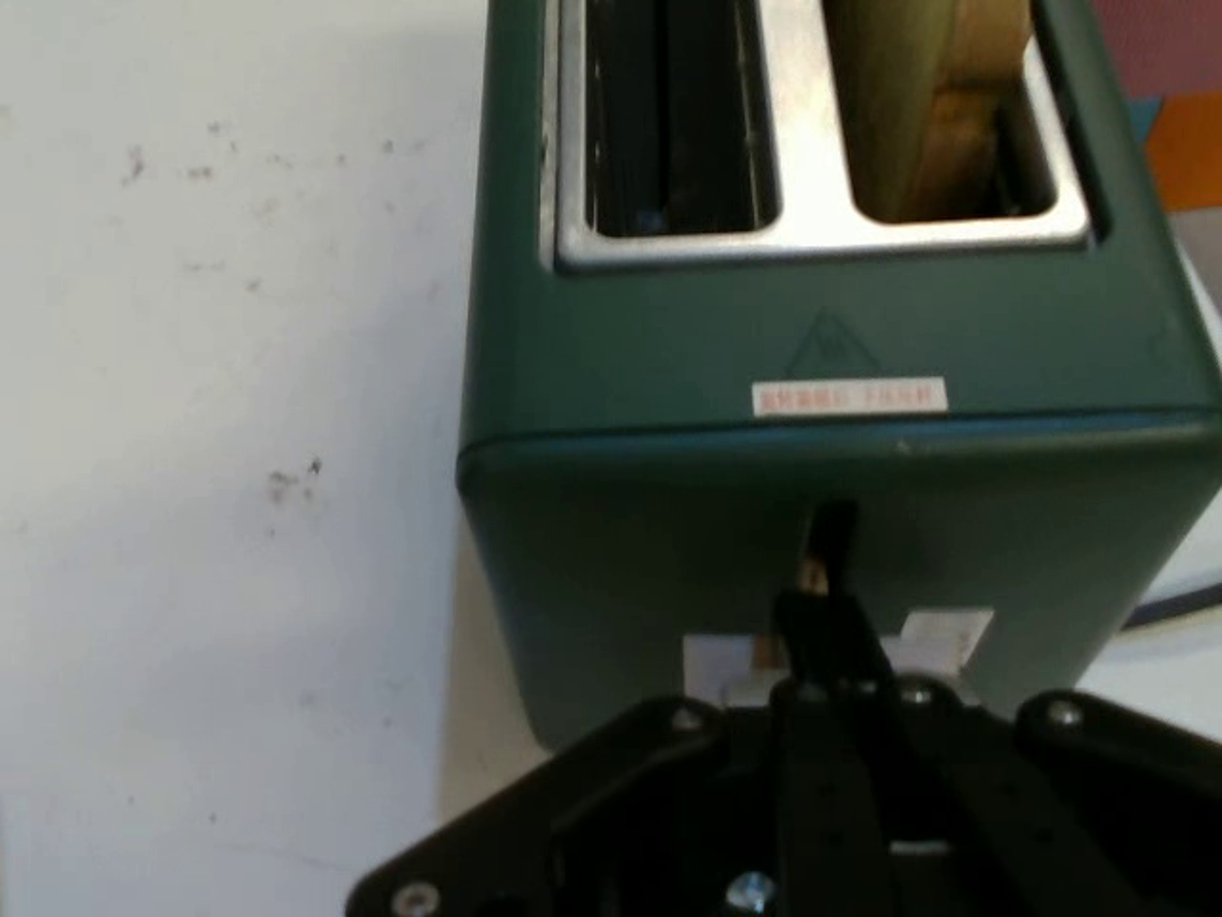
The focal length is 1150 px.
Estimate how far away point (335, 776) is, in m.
0.313
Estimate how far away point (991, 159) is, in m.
0.224
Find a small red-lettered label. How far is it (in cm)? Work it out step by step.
Pixel: (850, 400)
Opposite edges: (752, 400), (945, 394)
Size in pixels = sqrt((945 - 752)^2 + (400 - 394)^2) = 193 px
Physical size ≈ 3.0 cm
Distance from the camera = focal length * physical size / size in pixels = 1150 * 3.0 / 193 = 17.9 cm
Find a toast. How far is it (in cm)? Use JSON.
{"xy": [946, 98], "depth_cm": 21.8}
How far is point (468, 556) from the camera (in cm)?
34.6
